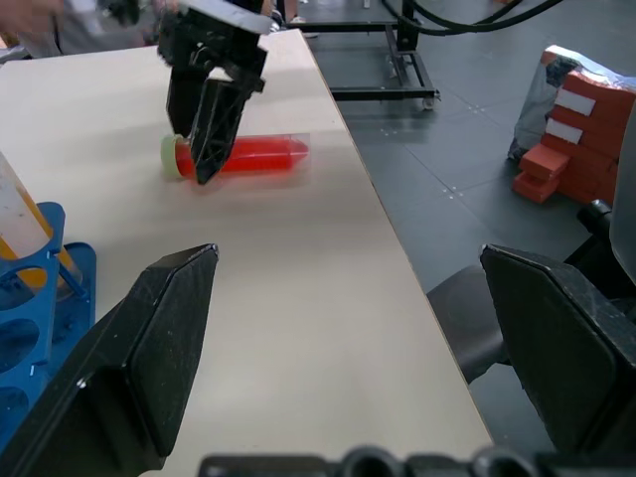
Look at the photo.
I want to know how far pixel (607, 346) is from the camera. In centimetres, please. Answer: Depth: 6.1 centimetres.
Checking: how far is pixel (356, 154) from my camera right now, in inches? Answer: It's about 12.9 inches away.
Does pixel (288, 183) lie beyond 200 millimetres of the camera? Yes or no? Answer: yes
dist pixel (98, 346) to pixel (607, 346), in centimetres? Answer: About 7.9 centimetres.
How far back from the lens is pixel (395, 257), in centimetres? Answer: Somewhere near 25.0 centimetres.
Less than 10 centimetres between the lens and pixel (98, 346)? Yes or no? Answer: yes
